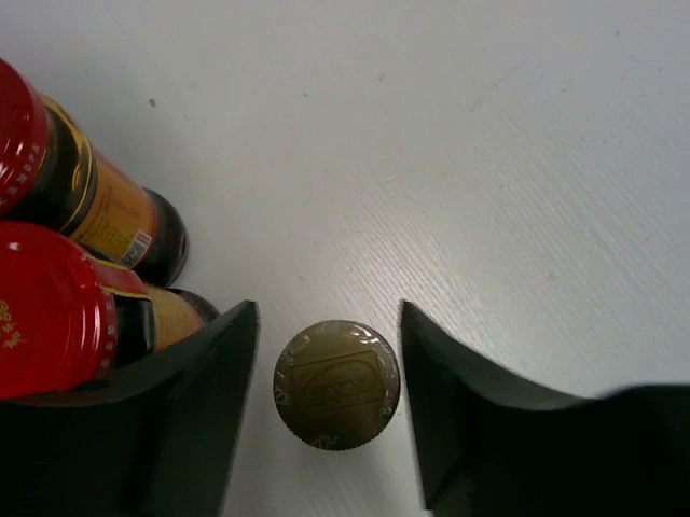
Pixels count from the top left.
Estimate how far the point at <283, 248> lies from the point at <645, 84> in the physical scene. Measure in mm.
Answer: 259
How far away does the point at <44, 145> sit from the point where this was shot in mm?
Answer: 134
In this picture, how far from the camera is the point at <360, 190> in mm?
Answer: 261
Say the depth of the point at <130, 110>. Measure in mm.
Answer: 278
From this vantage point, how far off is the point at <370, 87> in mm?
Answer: 277
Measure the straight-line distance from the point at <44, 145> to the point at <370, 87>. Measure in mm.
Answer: 199
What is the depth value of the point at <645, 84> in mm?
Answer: 274
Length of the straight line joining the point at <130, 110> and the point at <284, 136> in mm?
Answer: 105
